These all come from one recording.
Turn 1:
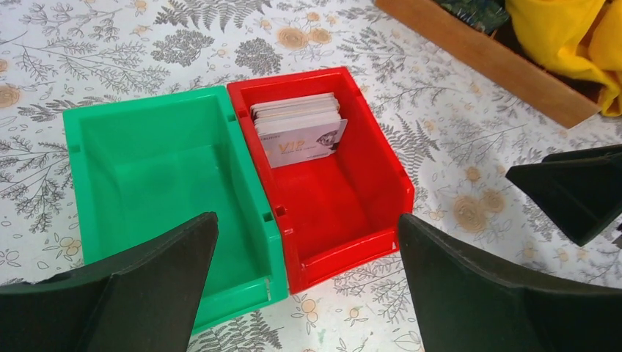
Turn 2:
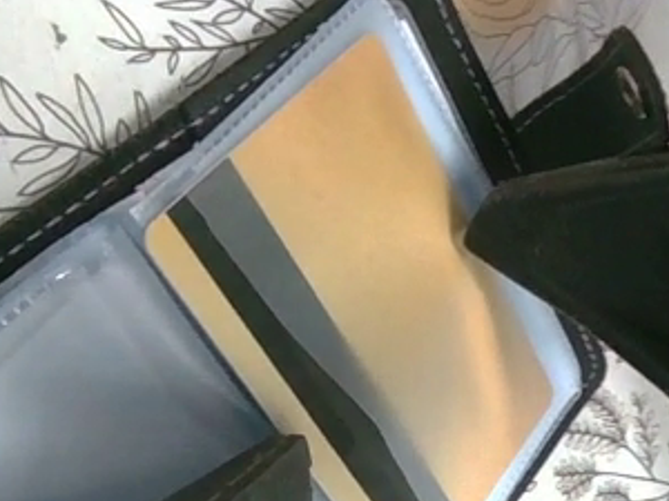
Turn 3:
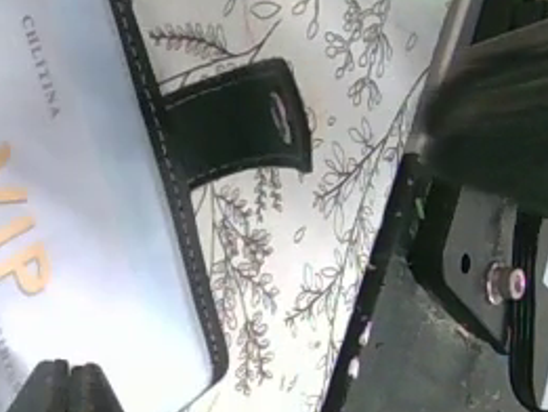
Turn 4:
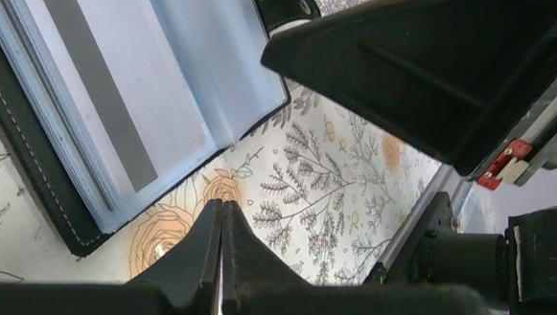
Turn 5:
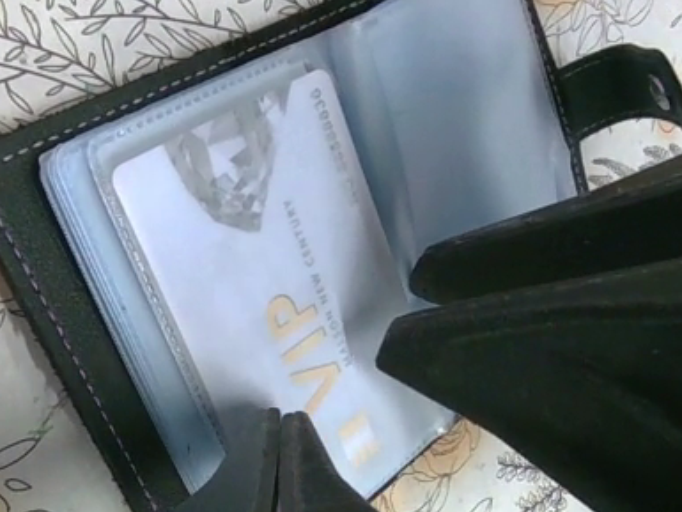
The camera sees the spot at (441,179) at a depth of 18.2 cm.
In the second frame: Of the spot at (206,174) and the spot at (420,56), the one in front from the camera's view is the spot at (206,174).
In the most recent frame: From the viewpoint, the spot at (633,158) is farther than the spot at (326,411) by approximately 9.3 cm.
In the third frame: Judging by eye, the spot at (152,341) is 18.3 cm from the camera.
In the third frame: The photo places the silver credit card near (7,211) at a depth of 15.0 cm.
